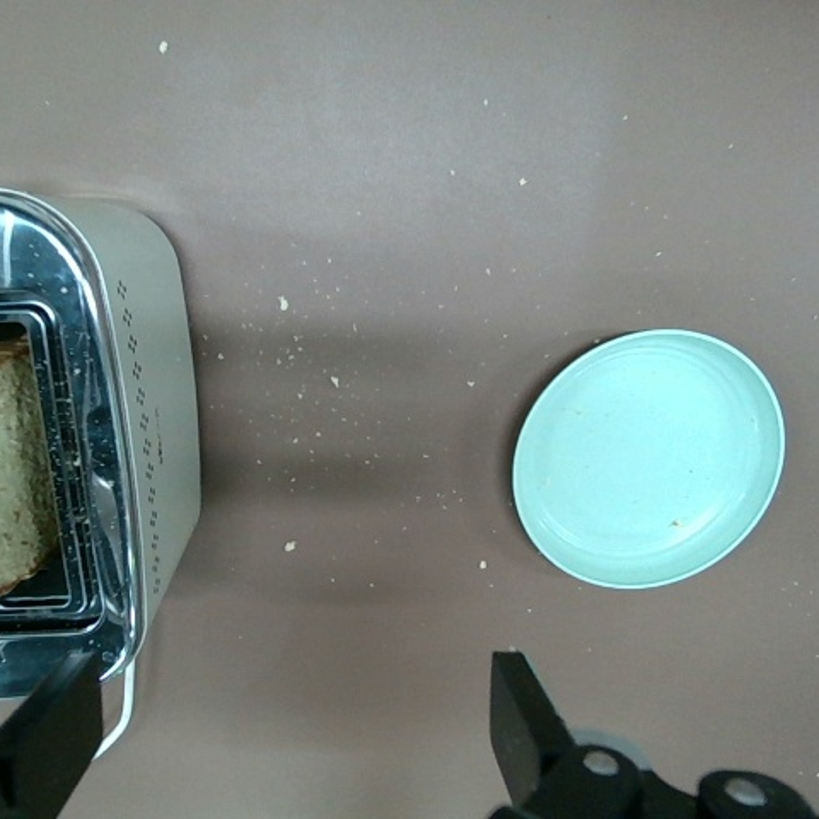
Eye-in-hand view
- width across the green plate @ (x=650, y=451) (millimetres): 200
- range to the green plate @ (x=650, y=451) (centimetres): 49
